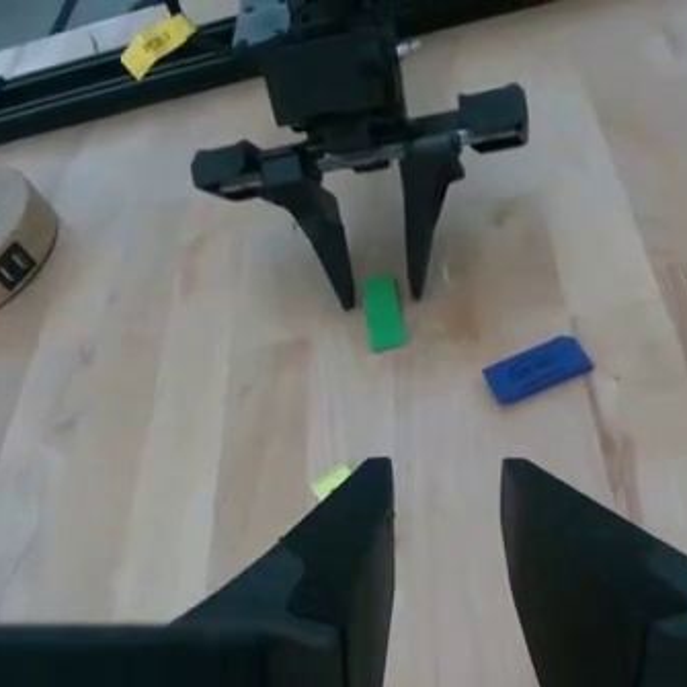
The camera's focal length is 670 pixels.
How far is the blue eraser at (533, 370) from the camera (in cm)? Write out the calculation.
Actual size ≈ 4.8 cm
Edges: (490, 389), (583, 350)
Size in the image = √((583 − 490)² + (389 − 350)²) = 101 px
Depth = focal length × actual size ÷ size in the image = 670 × 4.8 ÷ 101 = 31.8 cm
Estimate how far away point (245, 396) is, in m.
0.361
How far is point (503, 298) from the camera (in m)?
0.356
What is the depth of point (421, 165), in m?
0.333
